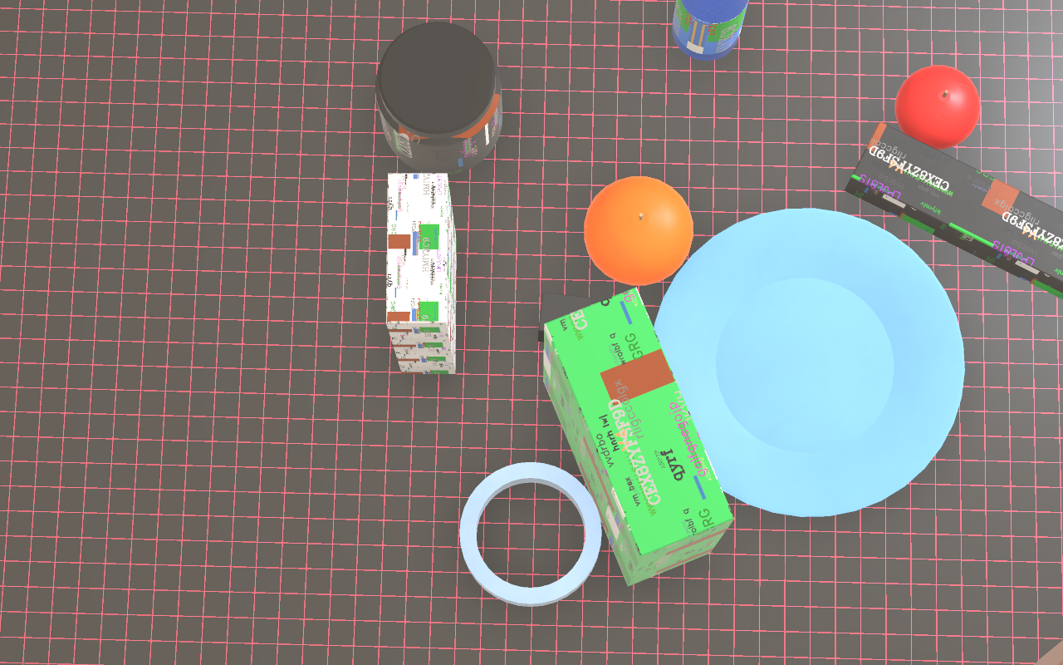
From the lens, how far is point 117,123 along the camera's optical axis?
5.543ft

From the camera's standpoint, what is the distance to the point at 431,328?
1.49 metres

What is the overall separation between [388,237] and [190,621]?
328 millimetres

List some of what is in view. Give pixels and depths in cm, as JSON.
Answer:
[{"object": "plate", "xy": [813, 360], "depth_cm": 165.0}]

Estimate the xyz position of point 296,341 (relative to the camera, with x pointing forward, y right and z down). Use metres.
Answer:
(1.658, -0.167, 0.006)

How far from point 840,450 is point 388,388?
32.2cm

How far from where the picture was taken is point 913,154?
64.74 inches

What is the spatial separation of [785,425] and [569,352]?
253 mm

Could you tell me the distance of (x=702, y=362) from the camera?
1.65m

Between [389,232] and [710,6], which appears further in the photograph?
[710,6]

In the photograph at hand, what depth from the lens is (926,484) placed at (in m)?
1.64

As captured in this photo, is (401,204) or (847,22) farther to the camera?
(847,22)

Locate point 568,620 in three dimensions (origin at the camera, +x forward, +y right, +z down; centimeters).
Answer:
(161.8, 2.6, 20.0)

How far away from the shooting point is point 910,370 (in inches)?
64.74

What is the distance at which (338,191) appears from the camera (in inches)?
66.11

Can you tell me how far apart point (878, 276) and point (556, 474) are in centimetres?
27.1

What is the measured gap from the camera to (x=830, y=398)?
164.5 centimetres

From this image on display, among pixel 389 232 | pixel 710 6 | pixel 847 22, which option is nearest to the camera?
pixel 389 232
